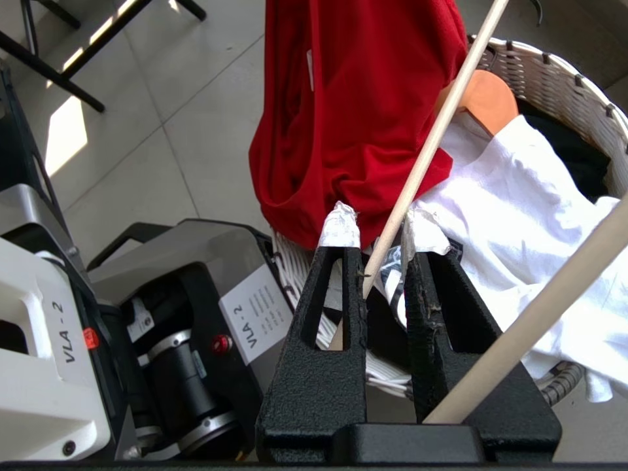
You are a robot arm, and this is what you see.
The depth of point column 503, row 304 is 34.1 centimetres.
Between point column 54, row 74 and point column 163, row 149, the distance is 35.8 centimetres.
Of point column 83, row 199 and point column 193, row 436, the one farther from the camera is point column 83, row 199.
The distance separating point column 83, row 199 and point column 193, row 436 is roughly 88.4 centimetres.
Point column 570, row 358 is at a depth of 29.5 centimetres.
